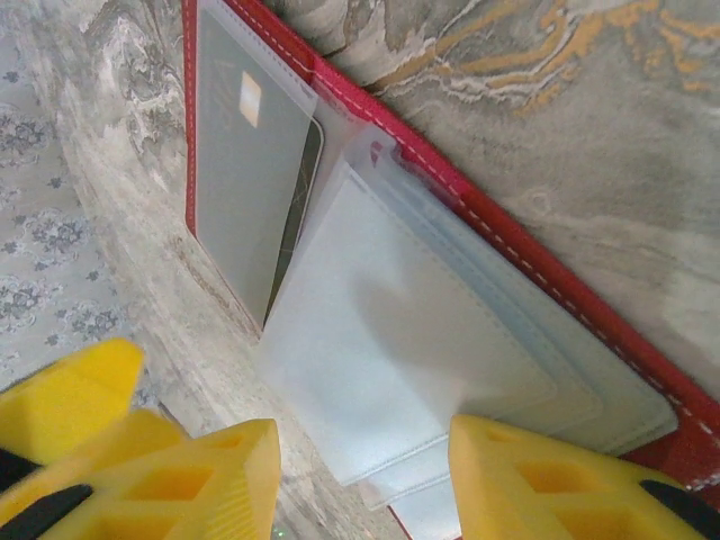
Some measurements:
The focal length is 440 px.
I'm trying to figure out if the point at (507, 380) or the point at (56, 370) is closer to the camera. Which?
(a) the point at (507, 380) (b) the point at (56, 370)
(a)
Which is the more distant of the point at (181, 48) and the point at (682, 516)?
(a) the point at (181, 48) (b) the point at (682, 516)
(a)
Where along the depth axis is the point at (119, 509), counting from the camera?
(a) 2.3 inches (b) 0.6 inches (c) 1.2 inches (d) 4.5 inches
(a)
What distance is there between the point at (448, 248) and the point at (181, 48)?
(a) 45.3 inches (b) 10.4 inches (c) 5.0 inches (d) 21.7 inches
(c)
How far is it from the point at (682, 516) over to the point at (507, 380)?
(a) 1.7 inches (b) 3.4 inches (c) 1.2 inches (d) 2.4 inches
(c)
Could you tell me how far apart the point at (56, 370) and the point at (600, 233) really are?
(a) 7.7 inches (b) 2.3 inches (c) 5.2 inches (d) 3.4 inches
(a)
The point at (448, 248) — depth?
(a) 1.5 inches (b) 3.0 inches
(b)
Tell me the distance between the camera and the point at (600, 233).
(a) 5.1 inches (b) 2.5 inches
(b)
